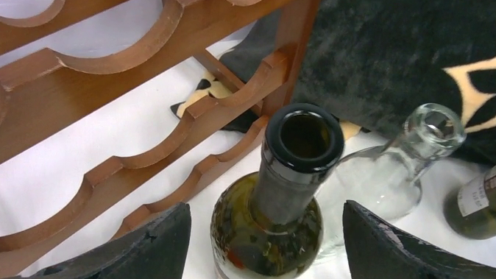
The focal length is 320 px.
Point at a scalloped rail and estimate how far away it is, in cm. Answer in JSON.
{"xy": [1, 255], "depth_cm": 21.1}
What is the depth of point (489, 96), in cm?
35.6
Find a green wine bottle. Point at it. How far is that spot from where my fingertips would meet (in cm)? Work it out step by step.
Where the fingertips would meet: pixel (266, 208), depth ≈ 14.9 cm
Green wine bottle: pixel (266, 221), depth ≈ 16.0 cm
Forward = object depth - fingertip depth = 16.0 - 14.9 = 1.1 cm
Right of the fingertips ≈ 0.0 cm
Down from the fingertips ≈ 0.8 cm
Straight-line distance = √(forward² + right² + down²) = √(1.1² + 0.0² + 0.8²) = 1.4 cm
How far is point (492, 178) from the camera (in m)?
0.36
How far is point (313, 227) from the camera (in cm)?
18.5
